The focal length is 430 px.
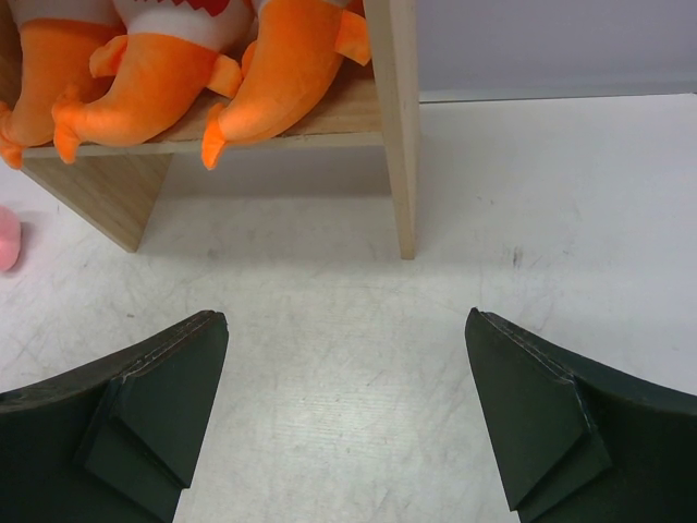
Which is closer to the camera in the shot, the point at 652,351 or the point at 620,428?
the point at 620,428

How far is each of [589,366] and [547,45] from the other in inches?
23.24

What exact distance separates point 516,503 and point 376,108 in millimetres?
300

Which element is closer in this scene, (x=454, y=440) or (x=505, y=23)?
(x=454, y=440)

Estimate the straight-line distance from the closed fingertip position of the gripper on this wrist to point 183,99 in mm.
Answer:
293

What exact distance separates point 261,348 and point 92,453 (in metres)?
0.434

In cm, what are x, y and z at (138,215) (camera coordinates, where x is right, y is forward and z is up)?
(-29.2, 60.1, 6.3)

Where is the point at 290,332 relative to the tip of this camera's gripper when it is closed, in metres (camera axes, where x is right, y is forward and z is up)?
(-0.062, 0.351, -0.066)

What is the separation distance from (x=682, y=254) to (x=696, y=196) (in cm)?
8.1

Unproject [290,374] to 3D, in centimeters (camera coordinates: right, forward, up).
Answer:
(-6.2, 47.7, -12.7)

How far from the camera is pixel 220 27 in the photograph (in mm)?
352

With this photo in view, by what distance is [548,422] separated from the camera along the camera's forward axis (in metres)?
0.090

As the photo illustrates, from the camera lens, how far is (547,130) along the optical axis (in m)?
0.567

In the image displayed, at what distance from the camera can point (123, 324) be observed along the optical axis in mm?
546

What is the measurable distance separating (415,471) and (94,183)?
0.492 meters

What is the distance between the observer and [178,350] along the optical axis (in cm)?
10.8

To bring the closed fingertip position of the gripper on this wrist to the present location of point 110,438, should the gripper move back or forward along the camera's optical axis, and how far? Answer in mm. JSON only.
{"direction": "back", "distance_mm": 70}

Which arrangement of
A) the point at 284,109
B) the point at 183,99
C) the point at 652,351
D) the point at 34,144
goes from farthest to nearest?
the point at 652,351 → the point at 34,144 → the point at 183,99 → the point at 284,109

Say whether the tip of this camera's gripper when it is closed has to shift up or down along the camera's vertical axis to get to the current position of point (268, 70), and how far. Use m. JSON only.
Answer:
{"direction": "up", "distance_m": 0.157}

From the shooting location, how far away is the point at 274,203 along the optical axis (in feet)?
1.944

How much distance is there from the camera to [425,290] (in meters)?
0.495

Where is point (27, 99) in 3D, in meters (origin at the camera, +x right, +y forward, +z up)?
(-0.278, 0.369, 0.140)

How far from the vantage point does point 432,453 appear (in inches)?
16.36

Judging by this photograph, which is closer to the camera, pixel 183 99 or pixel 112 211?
pixel 183 99

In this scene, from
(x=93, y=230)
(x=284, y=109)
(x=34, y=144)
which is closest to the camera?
(x=284, y=109)

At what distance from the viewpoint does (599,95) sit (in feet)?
1.921

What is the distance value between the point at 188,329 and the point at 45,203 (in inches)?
28.25
